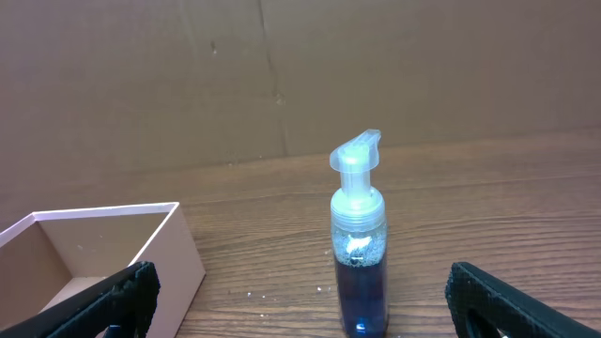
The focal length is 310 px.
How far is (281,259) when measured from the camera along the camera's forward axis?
0.368 metres

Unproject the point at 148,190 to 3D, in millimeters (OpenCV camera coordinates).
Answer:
(-294, 44, 600)

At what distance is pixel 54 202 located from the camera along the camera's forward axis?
2.009 feet

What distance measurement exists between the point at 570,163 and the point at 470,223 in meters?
0.230

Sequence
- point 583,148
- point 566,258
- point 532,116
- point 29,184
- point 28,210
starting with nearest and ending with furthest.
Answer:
point 566,258
point 583,148
point 532,116
point 28,210
point 29,184

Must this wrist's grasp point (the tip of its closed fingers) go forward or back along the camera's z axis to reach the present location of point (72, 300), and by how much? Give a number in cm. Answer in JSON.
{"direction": "back", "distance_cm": 2.7}

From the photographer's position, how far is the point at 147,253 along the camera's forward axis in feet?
0.855

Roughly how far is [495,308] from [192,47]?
0.596 metres

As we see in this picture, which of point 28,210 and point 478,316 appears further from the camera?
point 28,210

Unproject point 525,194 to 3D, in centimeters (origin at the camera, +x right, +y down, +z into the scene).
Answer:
(30.8, 3.7, 40.8)

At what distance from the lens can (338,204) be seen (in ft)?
0.755

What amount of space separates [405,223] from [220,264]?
0.241m

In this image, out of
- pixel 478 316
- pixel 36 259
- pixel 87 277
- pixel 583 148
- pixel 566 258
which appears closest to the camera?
pixel 478 316

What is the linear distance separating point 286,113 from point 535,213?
0.419 m

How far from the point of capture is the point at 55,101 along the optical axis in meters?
0.625

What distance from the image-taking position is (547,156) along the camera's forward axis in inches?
19.24

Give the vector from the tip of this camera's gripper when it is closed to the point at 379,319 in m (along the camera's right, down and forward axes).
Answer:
(0.067, 0.090, 0.153)

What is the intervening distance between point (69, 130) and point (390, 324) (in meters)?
0.727

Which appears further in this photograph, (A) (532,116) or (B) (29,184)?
(B) (29,184)

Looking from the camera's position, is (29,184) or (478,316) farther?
(29,184)

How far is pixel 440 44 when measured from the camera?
0.517 meters

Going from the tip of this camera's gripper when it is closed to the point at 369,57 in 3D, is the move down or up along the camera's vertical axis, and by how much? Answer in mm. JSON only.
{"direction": "up", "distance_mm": 229}

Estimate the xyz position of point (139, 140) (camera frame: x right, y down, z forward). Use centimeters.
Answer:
(-33.9, -5.9, 65.0)

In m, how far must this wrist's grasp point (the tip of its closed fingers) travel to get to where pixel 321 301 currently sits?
0.234

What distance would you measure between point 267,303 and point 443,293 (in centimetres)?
17.5

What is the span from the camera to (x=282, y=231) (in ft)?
1.370

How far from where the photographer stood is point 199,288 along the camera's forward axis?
1.135 ft
